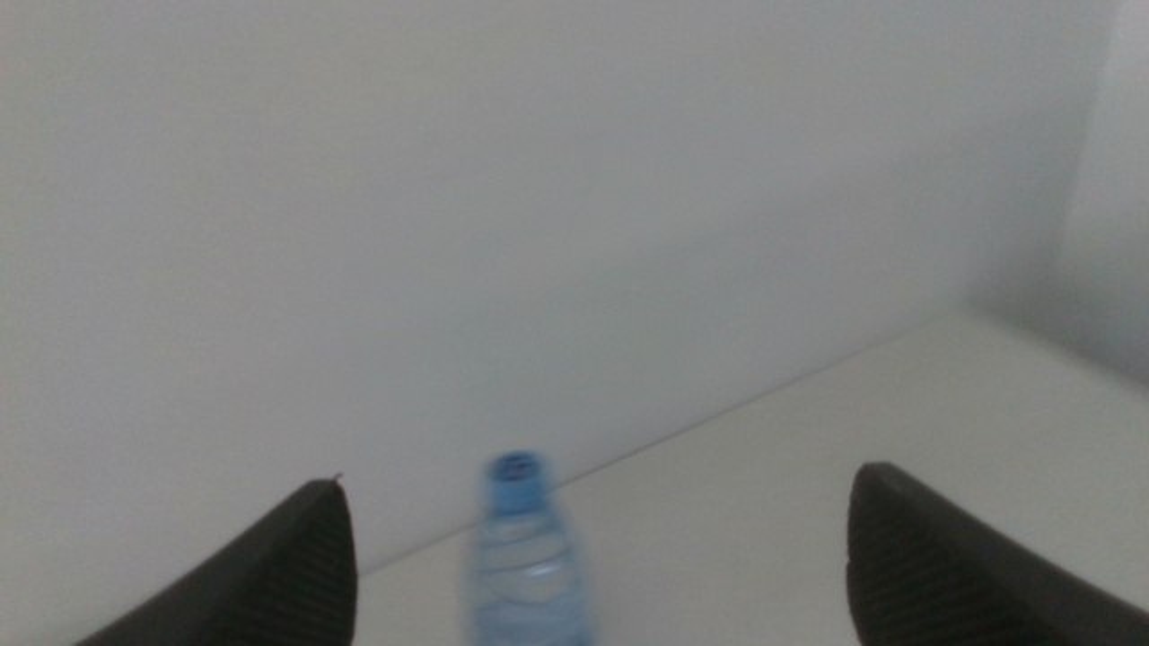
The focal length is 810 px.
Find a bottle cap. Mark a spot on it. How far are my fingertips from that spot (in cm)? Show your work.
Where the fingertips would meet: pixel (608, 522), depth ≈ 11.9 cm
Bottle cap: pixel (516, 478), depth ≈ 38.2 cm
Forward = object depth − fingertip depth = 38.2 − 11.9 = 26.3 cm
Right of the fingertips ≈ -3.5 cm
Down from the fingertips ≈ 4.3 cm
Distance = √(forward² + right² + down²) = √(26.3² + (-3.5)² + 4.3²) = 26.9 cm
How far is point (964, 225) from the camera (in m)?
0.75
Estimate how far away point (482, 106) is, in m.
0.46
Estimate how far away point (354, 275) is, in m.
0.47
